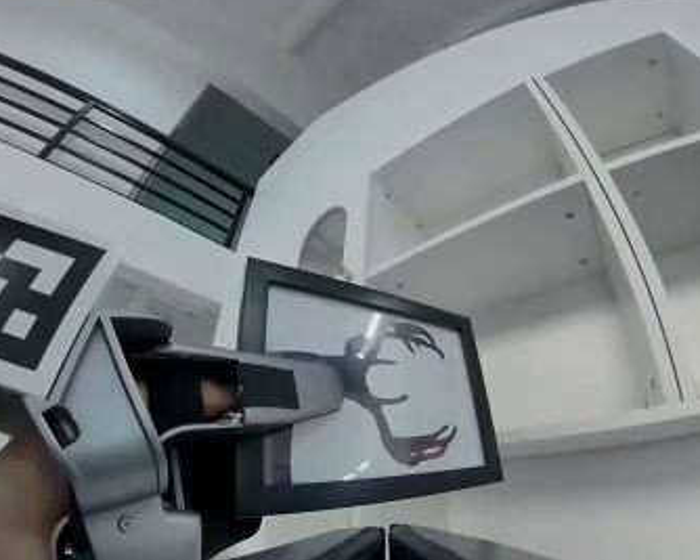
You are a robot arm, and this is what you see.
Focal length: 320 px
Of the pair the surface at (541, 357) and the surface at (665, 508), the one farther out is the surface at (541, 357).
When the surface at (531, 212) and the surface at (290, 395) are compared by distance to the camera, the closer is the surface at (290, 395).
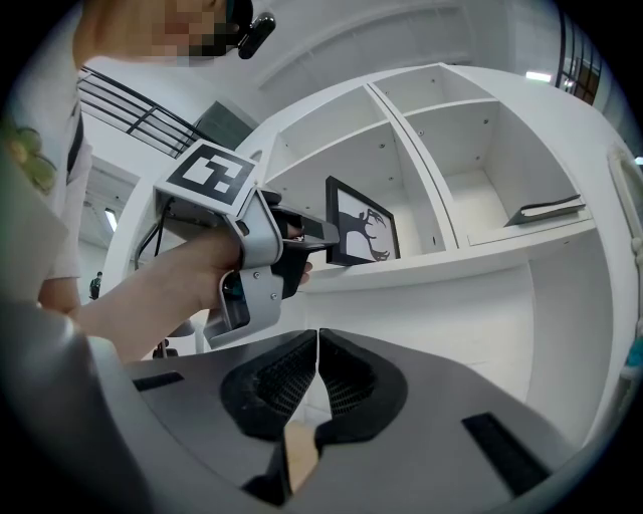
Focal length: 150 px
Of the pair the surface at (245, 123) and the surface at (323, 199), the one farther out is the surface at (245, 123).
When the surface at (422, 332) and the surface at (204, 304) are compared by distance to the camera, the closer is the surface at (204, 304).
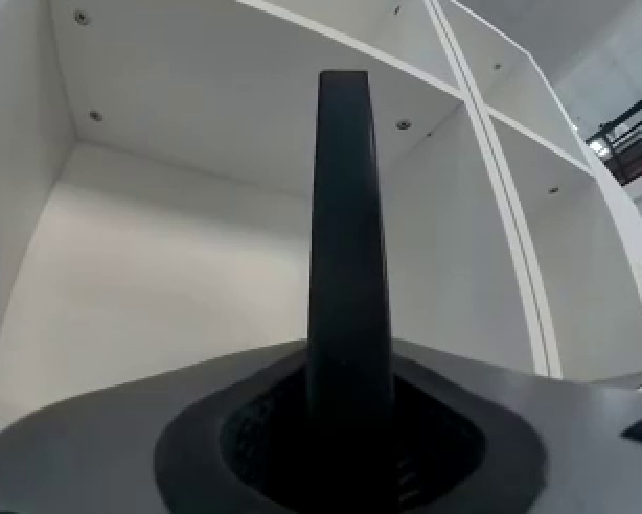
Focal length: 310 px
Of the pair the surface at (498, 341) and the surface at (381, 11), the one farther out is the surface at (381, 11).
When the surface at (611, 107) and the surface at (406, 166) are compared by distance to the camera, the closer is the surface at (406, 166).
